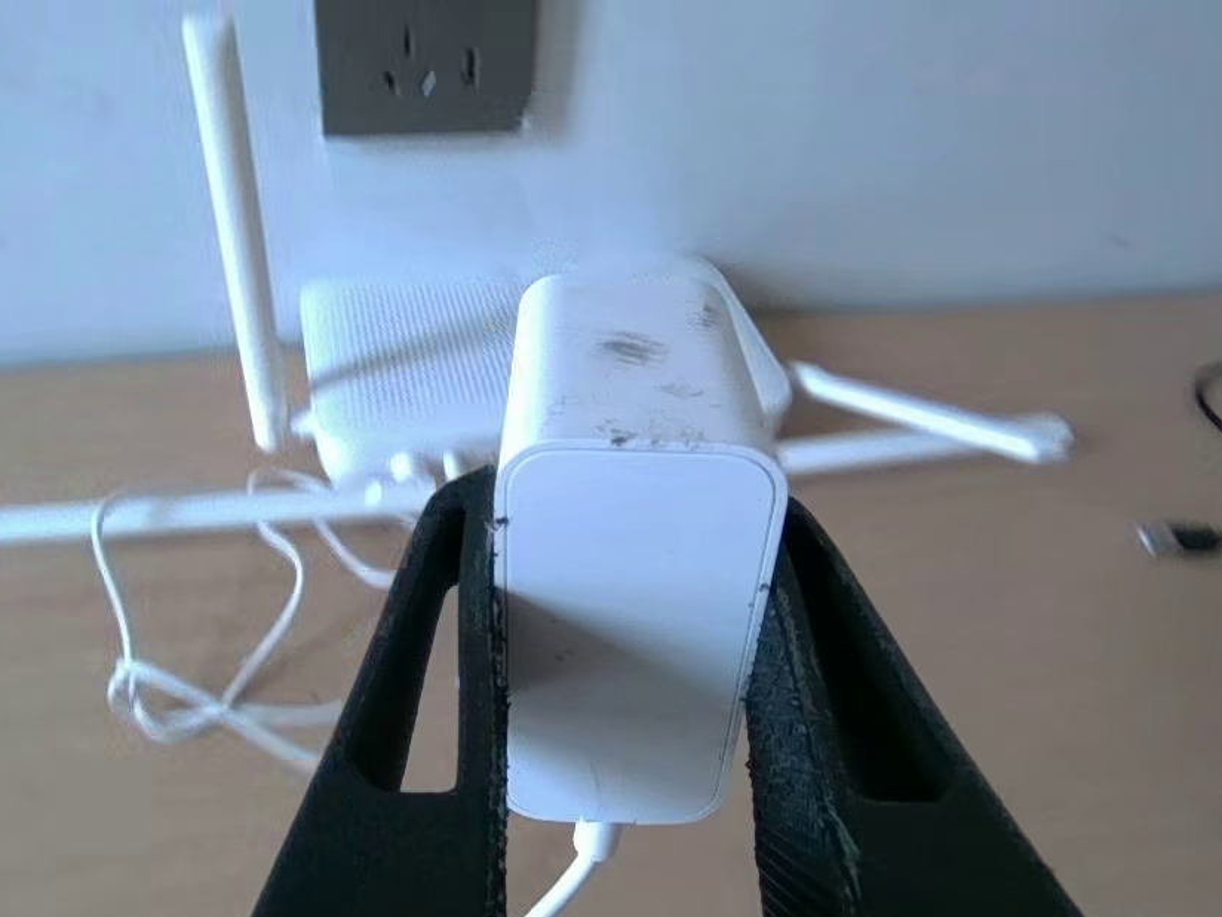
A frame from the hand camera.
[request] I need the width of the white adapter seen at (639, 506). (in metres) Roughly is fine.
[reply] ~0.03 metres
[request] Depth comparison between the white adapter seen at (639, 506) and the dark-grey wall socket: which is farther?
[reply] the dark-grey wall socket
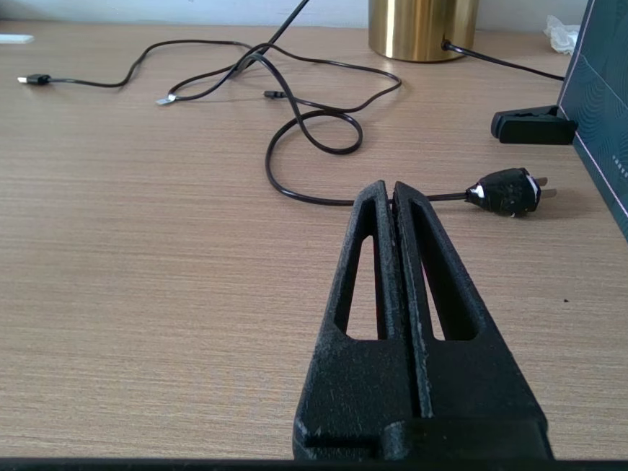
[request] I need the width of the black plug seen at (507, 194). (in metres) Roughly is fine.
[reply] ~0.03 metres
